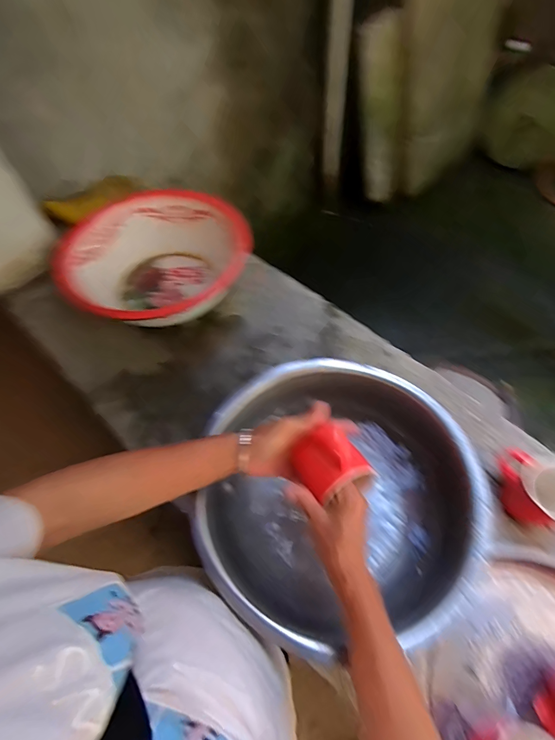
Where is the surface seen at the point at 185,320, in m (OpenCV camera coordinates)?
(-0.182, -0.098, 0.733)

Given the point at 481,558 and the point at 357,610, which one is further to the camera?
the point at 481,558

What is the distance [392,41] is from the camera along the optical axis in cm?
158.2

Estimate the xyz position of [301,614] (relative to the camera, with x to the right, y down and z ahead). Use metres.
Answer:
(0.032, 0.325, 0.492)

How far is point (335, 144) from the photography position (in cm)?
179.0

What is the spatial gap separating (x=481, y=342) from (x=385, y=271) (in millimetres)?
651

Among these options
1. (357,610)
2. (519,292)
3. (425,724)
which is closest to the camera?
(425,724)

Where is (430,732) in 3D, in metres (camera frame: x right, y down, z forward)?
(0.117, 0.279, 0.285)

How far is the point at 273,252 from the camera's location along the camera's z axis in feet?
5.692

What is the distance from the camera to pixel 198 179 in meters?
1.214

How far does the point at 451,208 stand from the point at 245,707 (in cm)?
227.6

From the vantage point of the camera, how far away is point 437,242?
2.002 metres

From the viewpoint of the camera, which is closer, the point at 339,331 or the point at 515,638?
the point at 515,638

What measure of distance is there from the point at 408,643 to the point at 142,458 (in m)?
0.341

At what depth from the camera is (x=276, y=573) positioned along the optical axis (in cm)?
50.2

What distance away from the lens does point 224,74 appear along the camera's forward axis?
3.583ft

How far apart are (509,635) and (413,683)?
253 mm

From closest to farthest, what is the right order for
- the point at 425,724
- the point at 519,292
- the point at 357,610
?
the point at 425,724
the point at 357,610
the point at 519,292

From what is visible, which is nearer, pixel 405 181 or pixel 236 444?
pixel 236 444

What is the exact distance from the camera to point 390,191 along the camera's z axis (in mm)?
2006

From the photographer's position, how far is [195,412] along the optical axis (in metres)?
0.676

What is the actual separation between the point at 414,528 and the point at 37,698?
0.463 m

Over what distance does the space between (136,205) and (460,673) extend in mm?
976
